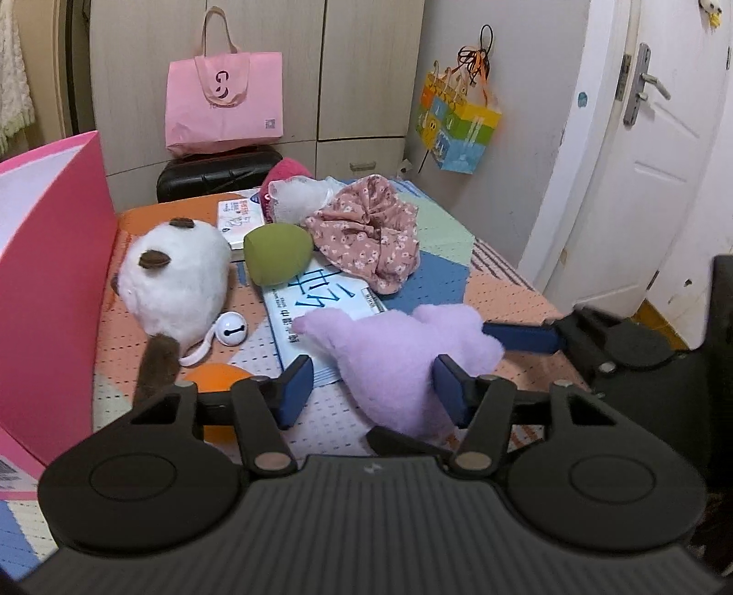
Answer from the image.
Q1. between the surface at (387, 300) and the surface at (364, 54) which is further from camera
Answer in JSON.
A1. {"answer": "surface at (364, 54)"}

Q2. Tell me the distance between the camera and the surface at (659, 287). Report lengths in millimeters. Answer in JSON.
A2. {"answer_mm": 1140}

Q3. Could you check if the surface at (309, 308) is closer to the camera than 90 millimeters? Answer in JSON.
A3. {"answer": false}

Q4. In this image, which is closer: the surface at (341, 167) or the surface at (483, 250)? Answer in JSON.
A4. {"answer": "surface at (483, 250)"}

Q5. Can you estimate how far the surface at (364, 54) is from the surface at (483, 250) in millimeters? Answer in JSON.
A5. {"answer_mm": 916}

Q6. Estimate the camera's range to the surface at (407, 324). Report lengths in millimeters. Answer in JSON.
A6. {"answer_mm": 174}

